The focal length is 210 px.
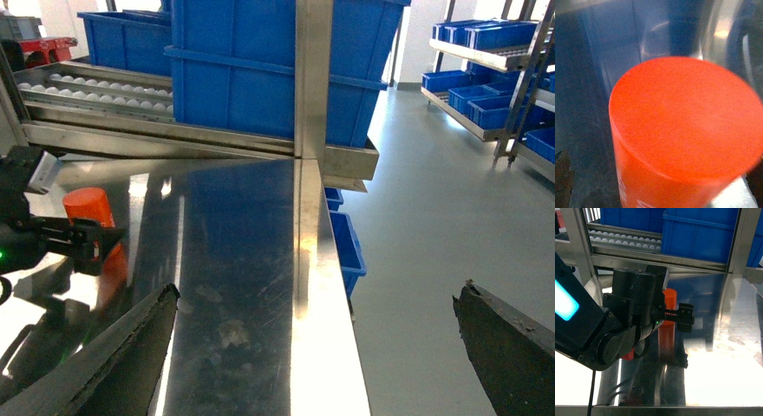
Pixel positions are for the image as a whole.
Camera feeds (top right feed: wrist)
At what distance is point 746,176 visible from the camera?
100 mm

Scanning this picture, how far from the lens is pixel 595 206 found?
112 millimetres

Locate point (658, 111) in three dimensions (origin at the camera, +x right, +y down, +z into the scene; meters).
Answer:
(0.000, 0.002, 0.057)

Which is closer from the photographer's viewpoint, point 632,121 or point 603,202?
point 632,121

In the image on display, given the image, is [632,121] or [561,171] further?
[561,171]

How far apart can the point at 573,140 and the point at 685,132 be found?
11.8cm

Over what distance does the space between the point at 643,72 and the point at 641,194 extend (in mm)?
41

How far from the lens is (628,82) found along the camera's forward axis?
63mm

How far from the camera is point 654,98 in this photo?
0.06m

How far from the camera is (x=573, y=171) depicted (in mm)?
94

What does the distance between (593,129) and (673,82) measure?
0.361 ft

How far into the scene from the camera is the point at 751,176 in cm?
9.5

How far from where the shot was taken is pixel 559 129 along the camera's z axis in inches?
6.05

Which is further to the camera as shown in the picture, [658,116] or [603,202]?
[603,202]

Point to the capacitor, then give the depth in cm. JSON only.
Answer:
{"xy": [687, 138], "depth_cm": 5.4}

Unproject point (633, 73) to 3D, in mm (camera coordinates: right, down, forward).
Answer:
(-8, -10, 65)

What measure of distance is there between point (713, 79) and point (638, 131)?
0.03 meters

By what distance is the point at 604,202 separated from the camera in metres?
0.12
